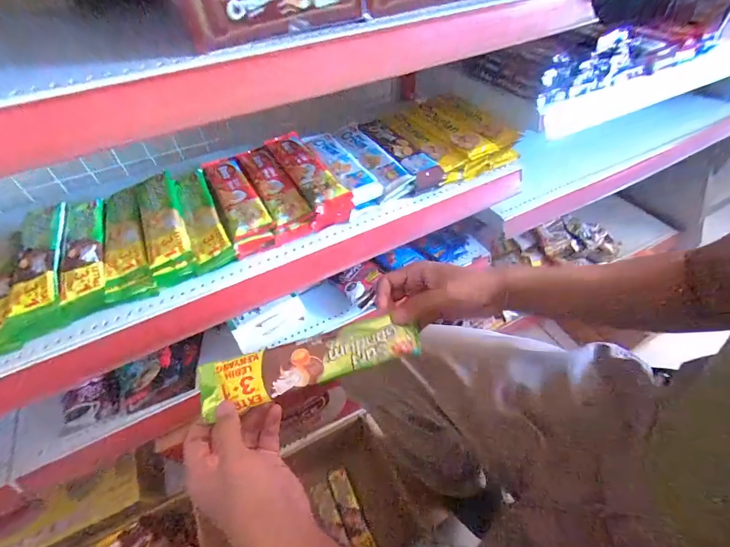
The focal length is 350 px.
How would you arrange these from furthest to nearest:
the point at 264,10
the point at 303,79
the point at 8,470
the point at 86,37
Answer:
1. the point at 8,470
2. the point at 86,37
3. the point at 303,79
4. the point at 264,10

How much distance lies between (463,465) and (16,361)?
514mm

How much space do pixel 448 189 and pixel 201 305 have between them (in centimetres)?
40.4

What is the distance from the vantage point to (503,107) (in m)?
0.55

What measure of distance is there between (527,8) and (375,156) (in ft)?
0.84

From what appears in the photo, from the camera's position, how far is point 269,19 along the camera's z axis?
293 millimetres

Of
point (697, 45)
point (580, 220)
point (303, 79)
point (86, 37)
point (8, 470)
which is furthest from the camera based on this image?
point (580, 220)

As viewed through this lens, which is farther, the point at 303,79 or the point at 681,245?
the point at 681,245

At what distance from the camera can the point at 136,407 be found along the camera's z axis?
52.9 centimetres

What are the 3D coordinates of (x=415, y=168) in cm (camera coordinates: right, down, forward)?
(7.6, -15.8, 52.1)

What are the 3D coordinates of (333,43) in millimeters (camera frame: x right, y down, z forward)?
(-29, -211, 316)

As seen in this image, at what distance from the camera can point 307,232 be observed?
0.48m

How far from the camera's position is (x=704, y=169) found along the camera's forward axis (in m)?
1.14

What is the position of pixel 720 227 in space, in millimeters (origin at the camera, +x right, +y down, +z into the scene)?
(1355, -175, 1317)

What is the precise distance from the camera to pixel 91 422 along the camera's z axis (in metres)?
0.53

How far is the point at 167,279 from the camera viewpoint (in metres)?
0.43

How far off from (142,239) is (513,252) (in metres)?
0.97

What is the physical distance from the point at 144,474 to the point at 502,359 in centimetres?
68.2

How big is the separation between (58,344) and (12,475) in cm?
28.6

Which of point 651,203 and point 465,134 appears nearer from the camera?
point 465,134

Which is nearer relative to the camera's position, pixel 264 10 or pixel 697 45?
pixel 264 10

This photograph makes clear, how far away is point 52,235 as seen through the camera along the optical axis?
0.46 meters

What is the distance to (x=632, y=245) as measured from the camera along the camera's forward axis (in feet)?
3.72
